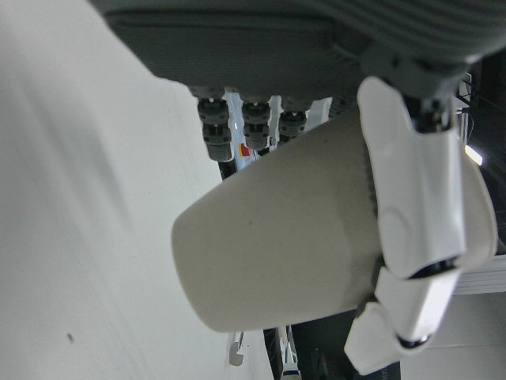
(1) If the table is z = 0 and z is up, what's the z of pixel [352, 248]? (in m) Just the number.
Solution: 0.179
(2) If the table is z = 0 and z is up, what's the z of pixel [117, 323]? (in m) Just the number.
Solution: 0.000
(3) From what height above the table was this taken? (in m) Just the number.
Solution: 0.173
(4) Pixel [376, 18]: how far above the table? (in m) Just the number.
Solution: 0.185
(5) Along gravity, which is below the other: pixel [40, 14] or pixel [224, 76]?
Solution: pixel [40, 14]
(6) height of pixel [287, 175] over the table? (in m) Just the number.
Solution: 0.162
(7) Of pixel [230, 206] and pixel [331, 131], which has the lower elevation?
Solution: pixel [230, 206]
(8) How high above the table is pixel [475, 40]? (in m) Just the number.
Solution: 0.201
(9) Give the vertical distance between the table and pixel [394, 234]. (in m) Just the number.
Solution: 0.188
